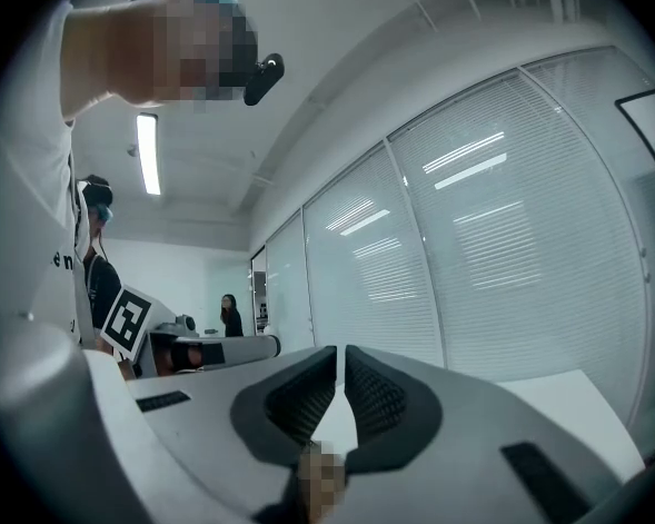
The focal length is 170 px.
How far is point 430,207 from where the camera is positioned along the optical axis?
796 mm

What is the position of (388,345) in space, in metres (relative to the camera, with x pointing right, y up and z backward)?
(0.365, -0.507, -0.915)

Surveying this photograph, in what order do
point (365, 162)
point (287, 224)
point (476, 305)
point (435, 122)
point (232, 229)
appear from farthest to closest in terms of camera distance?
point (232, 229) → point (287, 224) → point (365, 162) → point (435, 122) → point (476, 305)

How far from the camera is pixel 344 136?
4.437ft

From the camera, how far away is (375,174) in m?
1.097

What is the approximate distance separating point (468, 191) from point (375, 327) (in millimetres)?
937

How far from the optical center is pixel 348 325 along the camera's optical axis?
46.00 inches

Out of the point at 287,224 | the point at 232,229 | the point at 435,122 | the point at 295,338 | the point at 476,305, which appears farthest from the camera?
the point at 232,229

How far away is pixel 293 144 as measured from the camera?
2.132 metres

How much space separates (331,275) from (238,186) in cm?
247.2

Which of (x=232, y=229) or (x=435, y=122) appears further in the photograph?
(x=232, y=229)

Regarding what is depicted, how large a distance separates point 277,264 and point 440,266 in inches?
74.03

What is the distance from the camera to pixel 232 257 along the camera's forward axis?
10.076 ft

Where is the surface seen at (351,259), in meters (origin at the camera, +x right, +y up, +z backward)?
(0.177, 0.016, -1.204)

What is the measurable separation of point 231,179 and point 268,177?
0.638 meters

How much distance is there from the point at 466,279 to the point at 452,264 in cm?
10.3

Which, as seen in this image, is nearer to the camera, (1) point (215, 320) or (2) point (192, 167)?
(2) point (192, 167)

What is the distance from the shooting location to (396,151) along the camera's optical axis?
97.5cm

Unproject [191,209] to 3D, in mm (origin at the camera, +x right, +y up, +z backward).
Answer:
(-2732, 1038, -2812)

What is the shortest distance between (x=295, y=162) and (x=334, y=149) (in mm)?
804

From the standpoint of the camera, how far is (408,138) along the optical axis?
0.900 metres

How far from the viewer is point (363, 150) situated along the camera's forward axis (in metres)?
1.148

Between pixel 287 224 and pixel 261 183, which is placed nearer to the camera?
pixel 287 224
